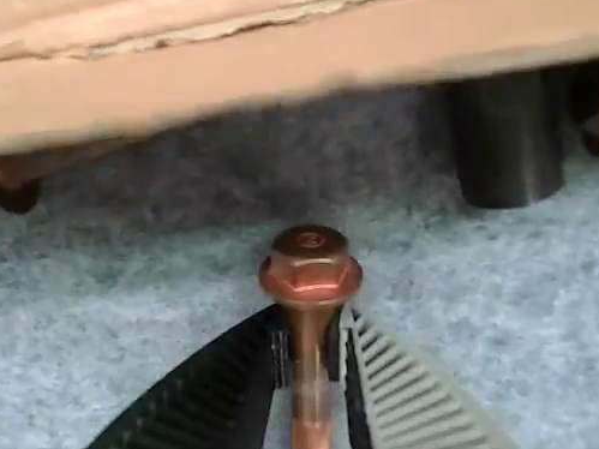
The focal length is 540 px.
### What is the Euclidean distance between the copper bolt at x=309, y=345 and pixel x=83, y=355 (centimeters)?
about 5.4 centimeters

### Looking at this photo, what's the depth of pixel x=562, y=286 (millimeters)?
about 116 millimeters

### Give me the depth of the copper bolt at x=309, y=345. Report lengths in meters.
about 0.114 meters

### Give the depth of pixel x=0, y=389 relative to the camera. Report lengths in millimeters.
about 134 millimeters

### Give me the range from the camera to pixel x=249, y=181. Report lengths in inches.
about 4.4 inches

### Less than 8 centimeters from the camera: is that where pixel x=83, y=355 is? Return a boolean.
false

